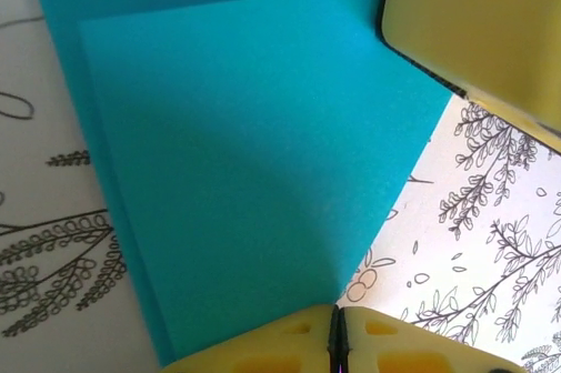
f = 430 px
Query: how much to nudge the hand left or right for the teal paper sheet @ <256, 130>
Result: Left 1.5 cm
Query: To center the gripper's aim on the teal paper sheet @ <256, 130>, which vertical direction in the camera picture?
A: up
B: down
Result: A
